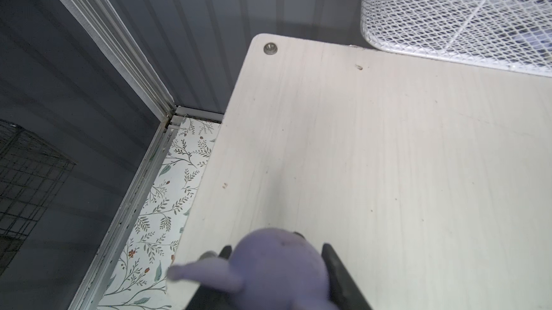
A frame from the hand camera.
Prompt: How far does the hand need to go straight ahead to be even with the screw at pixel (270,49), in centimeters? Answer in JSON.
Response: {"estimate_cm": 14.1}

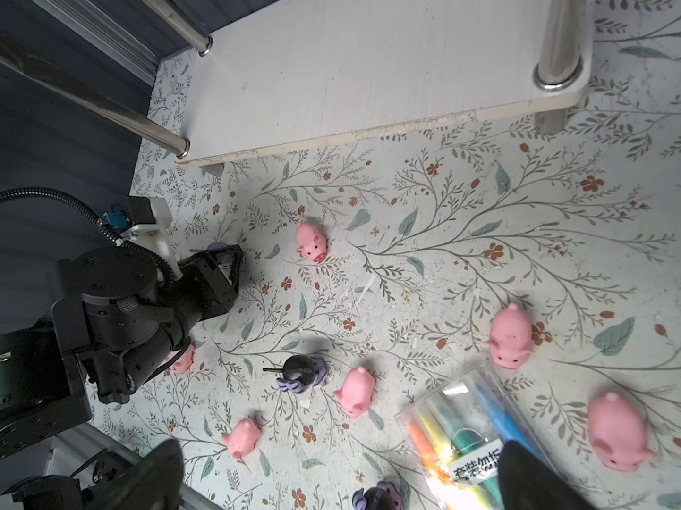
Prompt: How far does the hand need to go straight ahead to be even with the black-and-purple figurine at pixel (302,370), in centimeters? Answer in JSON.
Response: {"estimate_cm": 18.9}

